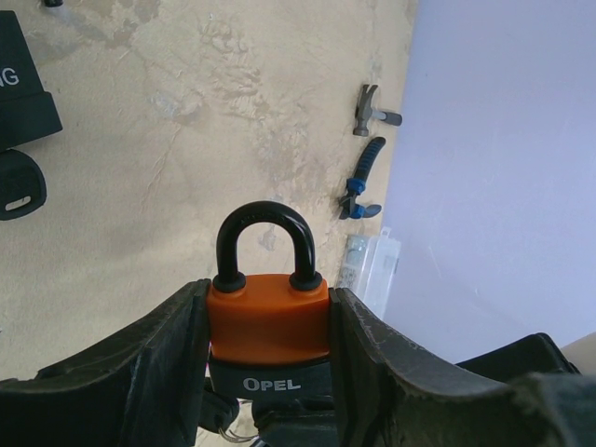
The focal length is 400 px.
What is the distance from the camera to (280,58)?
1.134 ft

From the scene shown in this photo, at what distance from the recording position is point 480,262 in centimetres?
66.8

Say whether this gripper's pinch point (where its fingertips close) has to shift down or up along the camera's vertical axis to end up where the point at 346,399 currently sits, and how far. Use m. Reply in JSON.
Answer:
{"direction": "down", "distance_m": 0.019}

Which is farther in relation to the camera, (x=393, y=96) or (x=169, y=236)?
(x=393, y=96)

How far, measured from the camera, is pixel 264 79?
0.33 metres

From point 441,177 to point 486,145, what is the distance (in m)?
0.08

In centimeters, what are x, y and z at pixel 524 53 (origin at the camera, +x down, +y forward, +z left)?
(-25.8, 60.8, -34.4)

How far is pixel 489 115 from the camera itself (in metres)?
0.64

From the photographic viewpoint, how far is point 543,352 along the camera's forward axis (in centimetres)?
17.1

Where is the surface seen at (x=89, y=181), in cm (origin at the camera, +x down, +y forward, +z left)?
(-2.3, 21.7, 11.4)

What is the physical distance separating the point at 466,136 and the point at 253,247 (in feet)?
1.51

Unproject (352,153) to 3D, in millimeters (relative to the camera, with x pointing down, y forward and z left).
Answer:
(-91, 524, -71)

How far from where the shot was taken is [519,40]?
0.61 m

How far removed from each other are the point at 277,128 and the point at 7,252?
0.24m

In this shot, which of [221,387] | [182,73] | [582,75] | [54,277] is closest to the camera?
[221,387]

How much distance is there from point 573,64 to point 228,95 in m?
0.55

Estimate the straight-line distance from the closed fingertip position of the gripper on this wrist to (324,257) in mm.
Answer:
373

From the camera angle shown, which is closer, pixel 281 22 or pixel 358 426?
pixel 358 426

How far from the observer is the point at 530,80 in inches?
23.93

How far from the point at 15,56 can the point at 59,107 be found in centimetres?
4.3

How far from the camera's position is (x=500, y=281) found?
65.6 cm

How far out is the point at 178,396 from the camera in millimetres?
96

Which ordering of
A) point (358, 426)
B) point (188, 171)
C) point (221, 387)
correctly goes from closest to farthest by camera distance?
point (358, 426) < point (221, 387) < point (188, 171)

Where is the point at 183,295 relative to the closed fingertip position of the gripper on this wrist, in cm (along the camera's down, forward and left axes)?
(-0.3, -2.6, 2.5)

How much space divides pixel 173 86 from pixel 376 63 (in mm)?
355

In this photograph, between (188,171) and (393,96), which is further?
(393,96)

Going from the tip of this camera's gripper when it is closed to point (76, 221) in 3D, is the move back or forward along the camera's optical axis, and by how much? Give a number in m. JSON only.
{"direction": "forward", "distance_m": 0.067}
